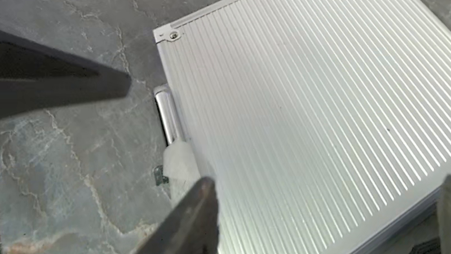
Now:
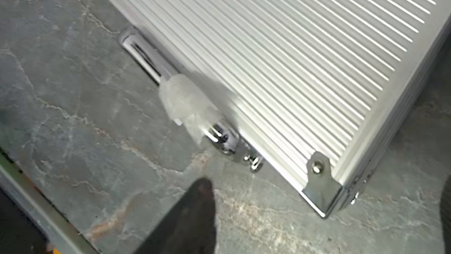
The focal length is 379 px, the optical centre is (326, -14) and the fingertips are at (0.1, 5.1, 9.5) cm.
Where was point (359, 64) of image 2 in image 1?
[324, 211]
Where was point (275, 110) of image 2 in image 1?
[244, 215]
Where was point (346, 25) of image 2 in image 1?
[328, 175]
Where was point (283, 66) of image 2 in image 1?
[264, 182]
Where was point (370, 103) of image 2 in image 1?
[320, 248]
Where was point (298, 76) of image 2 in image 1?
[273, 195]
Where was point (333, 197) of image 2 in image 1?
out of view
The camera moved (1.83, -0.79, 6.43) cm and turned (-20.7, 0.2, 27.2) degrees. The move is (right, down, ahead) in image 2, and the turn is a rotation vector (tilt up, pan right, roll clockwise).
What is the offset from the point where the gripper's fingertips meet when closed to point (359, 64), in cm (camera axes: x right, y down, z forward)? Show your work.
Same point in image 1: (324, 211)
Lens distortion: small, but non-square pixels can throw off triangulation
Estimated depth ≈ 17.8 cm
Right of the camera ≈ 1.6 cm
Down from the camera ≈ 3.4 cm
Offset = (right, down, depth) - fingertips = (1.6, 3.4, 17.8) - (0.1, 5.1, 9.5) = (1.5, -1.7, 8.3) cm
If I closed now, would that point be between the fingertips? no
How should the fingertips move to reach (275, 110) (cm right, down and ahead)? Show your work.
Same point in image 1: (244, 215)
Lens distortion: small, but non-square pixels can throw off triangulation
Estimated depth ≈ 18.3 cm
Right of the camera ≈ -2.4 cm
Down from the camera ≈ 5.6 cm
Offset = (right, down, depth) - fingertips = (-2.4, 5.6, 18.3) - (0.1, 5.1, 9.5) = (-2.5, 0.5, 8.8) cm
If I closed now, would that point be between the fingertips? no
